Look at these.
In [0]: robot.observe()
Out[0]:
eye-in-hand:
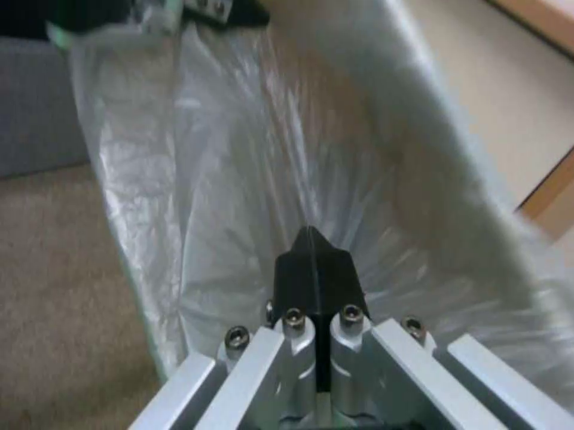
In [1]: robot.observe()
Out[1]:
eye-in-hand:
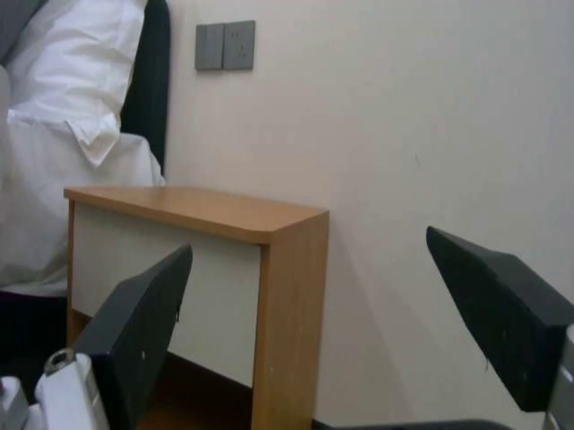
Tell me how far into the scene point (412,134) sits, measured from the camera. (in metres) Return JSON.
{"value_m": 0.595}
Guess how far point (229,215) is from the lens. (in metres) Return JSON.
{"value_m": 0.427}
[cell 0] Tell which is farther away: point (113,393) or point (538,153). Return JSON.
{"value": "point (113,393)"}
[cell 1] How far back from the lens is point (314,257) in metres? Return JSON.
{"value_m": 0.569}
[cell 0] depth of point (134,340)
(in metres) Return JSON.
{"value_m": 0.425}
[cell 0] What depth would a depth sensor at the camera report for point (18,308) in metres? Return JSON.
{"value_m": 0.399}
